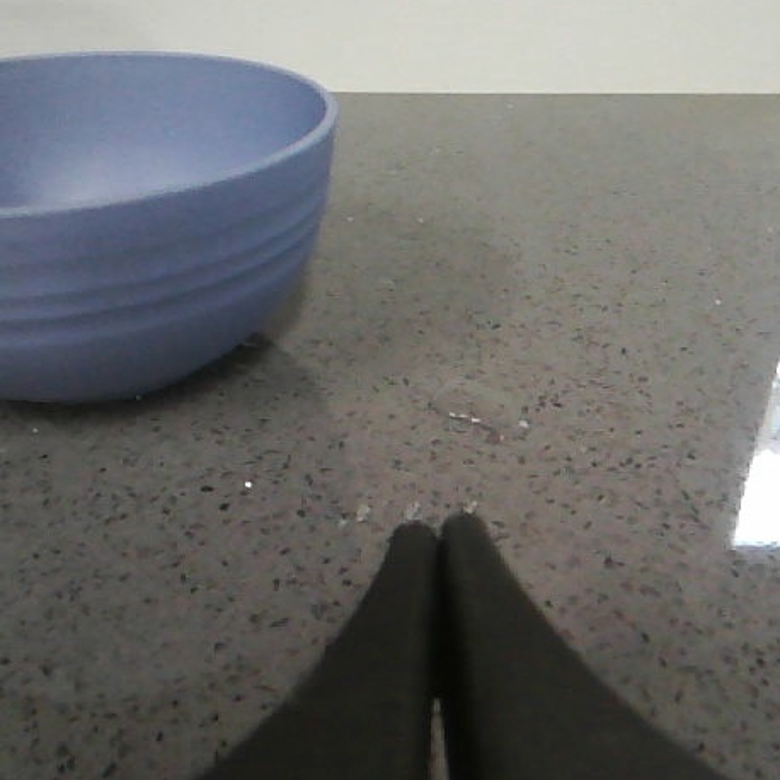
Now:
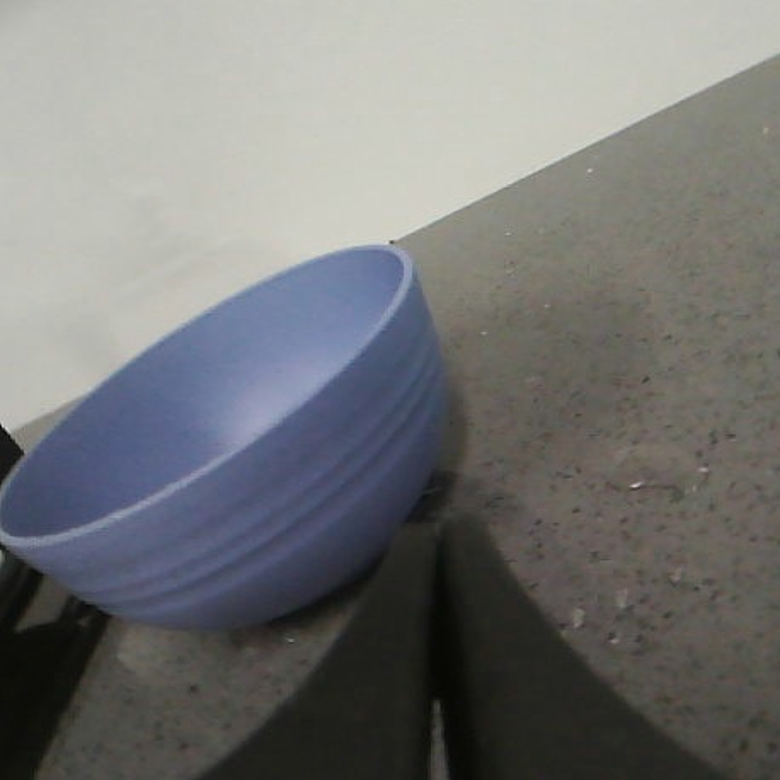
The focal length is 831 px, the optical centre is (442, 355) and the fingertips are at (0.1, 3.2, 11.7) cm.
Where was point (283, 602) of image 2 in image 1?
[46, 387]
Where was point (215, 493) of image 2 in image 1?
[40, 239]
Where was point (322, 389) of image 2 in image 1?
[206, 182]
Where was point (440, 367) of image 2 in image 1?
[317, 226]
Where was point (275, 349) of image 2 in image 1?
[133, 131]
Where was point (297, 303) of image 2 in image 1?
[180, 95]
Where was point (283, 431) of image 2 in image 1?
[147, 209]
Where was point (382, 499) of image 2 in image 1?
[208, 327]
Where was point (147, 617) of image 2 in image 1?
out of view
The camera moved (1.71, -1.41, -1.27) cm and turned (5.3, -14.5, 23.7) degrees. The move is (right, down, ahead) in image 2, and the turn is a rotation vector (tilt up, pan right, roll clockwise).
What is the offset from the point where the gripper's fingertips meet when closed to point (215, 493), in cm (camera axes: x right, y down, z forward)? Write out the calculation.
Same point in image 1: (40, 239)
Lens distortion: small
Corrected for the turn = (40, 239) rotated by (-5.3, 14.5, -23.7) degrees = (275, 437)
Disparity in x = 275 - 215 = 60 px
Pixels from centre = 275 - 442 = -167 px
Depth = (focal length * move right - pixels from centre * move ahead) / disparity = (831 * 1.71 - (-167) * (-1.27)) / 60 = (1421.01 - 212.09) / 60 = 1208.92 / 60 = 20.1 cm
Right of the camera = (x - centre x) * depth / focal length = (215 - 442) * 20.1 / 831 = -5.5 cm
Down from the camera = (y - centre y) * depth / focal length = (493 - 355) * 20.1 / 831 = 3.3 cm
From the fingertips = (right, down, depth) - fingertips = (-5.5, 3.3, 20.1) - (0.1, 3.2, 11.7) = (-5.6, 0.1, 8.4) cm
If I closed now, would that point be between the fingertips? no
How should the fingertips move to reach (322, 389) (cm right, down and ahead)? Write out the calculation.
Same point in image 1: (206, 182)
Lens distortion: small
Corrected for the turn = (206, 182) rotated by (-5.3, 14.5, -23.7) degrees = (387, 326)
Disparity in x = 387 - 322 = 65 px
Pixels from centre = 387 - 442 = -55 px
Depth = (focal length * move right - pixels from centre * move ahead) / disparity = (831 * 1.71 - (-55) * (-1.27)) / 65 = (1421.01 - 69.85) / 65 = 1351.16 / 65 = 20.8 cm
Right of the camera = (x - centre x) * depth / focal length = (322 - 442) * 20.8 / 831 = -3.0 cm
Down from the camera = (y - centre y) * depth / focal length = (389 - 355) * 20.8 / 831 = 0.9 cm
From the fingertips = (right, down, depth) - fingertips = (-3.0, 0.9, 20.8) - (0.1, 3.2, 11.7) = (-3.1, -2.3, 9.1) cm
If I closed now, would that point be between the fingertips? no
